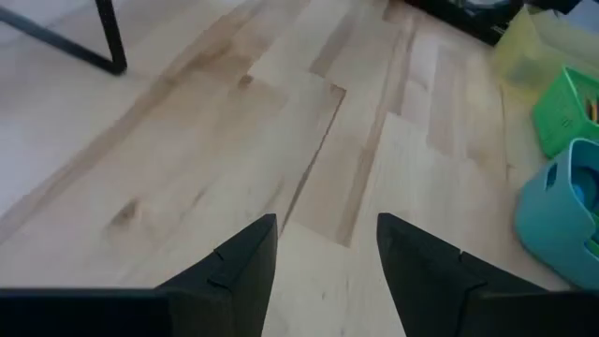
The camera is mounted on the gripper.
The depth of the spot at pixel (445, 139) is 12 in.
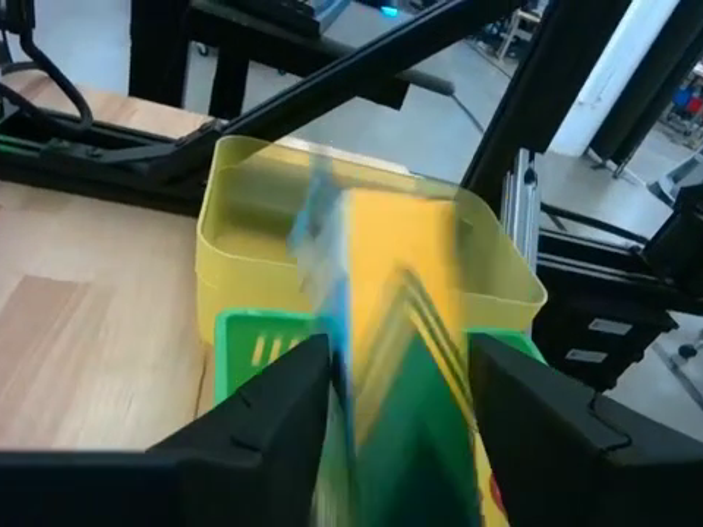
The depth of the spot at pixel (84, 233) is 11 in.
